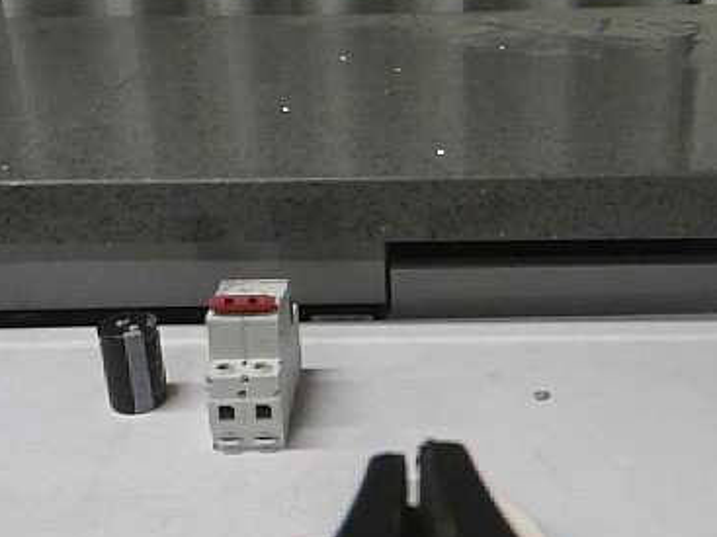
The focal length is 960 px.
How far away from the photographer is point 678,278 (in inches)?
21.99

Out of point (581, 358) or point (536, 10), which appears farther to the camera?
point (536, 10)

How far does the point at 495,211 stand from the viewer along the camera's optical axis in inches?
21.10

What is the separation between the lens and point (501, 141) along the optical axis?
23.25 inches

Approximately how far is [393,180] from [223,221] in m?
0.10

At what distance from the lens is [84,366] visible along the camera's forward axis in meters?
0.55

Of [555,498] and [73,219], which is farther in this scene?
[73,219]

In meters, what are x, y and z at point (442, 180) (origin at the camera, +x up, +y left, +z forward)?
(0.049, -0.047, 0.531)

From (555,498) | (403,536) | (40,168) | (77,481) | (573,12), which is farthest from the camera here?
(573,12)

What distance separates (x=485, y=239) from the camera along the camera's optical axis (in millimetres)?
544

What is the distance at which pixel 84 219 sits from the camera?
559 millimetres

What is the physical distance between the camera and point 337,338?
22.19 inches

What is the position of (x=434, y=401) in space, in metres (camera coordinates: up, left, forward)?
(-0.069, -0.040, 0.497)

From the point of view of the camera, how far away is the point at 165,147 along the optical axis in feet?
1.99

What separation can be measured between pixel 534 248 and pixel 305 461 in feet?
0.66

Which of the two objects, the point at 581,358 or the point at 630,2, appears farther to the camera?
the point at 630,2

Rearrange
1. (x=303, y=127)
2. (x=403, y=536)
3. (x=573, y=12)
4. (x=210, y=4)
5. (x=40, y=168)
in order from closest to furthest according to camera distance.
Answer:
(x=403, y=536)
(x=40, y=168)
(x=303, y=127)
(x=573, y=12)
(x=210, y=4)

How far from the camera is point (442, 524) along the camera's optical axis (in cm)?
9.3

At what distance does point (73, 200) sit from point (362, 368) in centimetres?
18.9

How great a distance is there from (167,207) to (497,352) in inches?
8.03

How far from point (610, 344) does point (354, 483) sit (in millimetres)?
185

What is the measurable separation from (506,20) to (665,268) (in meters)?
0.48

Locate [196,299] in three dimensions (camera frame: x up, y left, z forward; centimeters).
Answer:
(-1.9, 9.9, 59.3)
